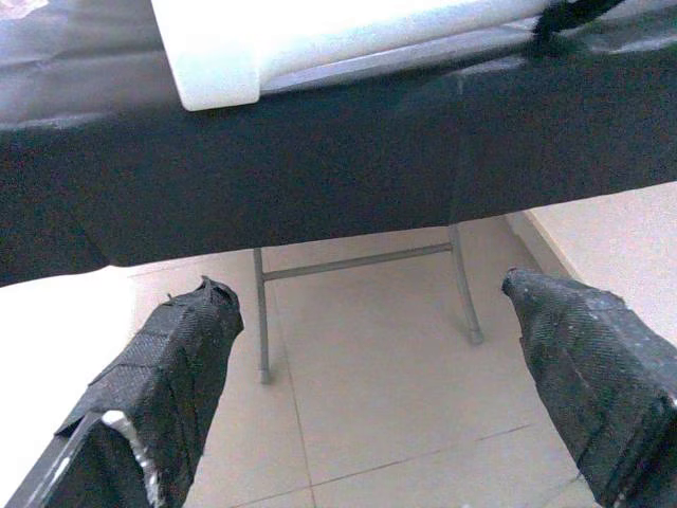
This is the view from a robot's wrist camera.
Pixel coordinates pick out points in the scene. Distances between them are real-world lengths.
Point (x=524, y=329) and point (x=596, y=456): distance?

3.0 cm

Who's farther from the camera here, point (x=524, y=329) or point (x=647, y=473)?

Point (x=524, y=329)

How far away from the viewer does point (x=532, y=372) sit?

9.1 cm

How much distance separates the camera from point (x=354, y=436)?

79.9 cm

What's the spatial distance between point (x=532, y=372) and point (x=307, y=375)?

81.0 cm

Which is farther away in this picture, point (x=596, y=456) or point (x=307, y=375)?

Point (x=307, y=375)

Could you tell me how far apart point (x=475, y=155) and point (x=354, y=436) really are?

67.3 cm

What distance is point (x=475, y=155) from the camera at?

26.4 cm

